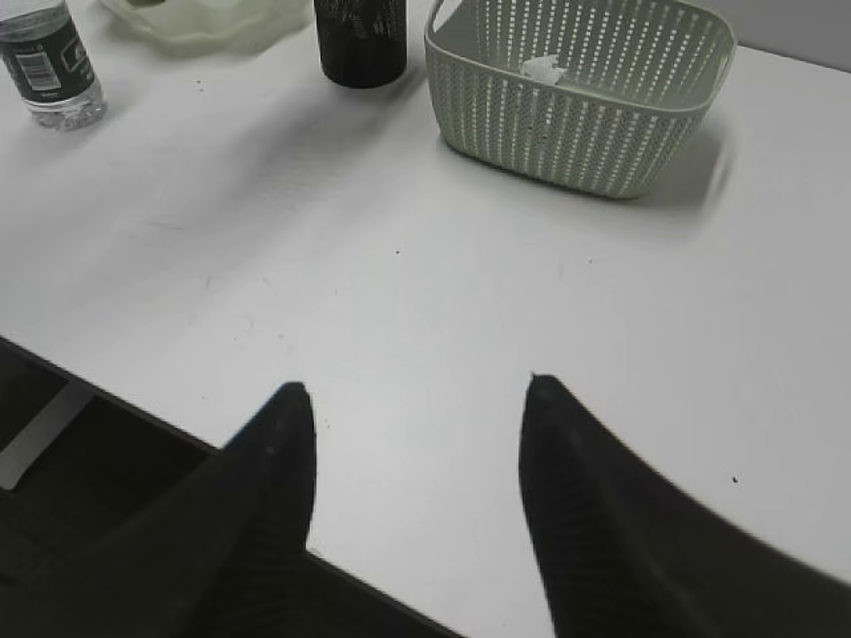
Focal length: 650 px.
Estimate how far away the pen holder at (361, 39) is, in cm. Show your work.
Real size: about 7.5 cm
Opposite edges: (319, 44), (407, 44)
Size in the image = 407 - 319 = 88 px
Distance from the camera = focal length * real size / size in the image = 650 * 7.5 / 88 = 55.4 cm
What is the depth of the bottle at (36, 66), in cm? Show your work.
Real size: about 5.6 cm
Opposite edges: (11, 77), (83, 46)
Size in the image = sqrt((83 - 11)^2 + (77 - 46)^2) = 78 px
Distance from the camera = focal length * real size / size in the image = 650 * 5.6 / 78 = 46.7 cm
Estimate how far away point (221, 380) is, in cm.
38.3
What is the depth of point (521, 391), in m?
0.380
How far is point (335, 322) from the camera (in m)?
0.411
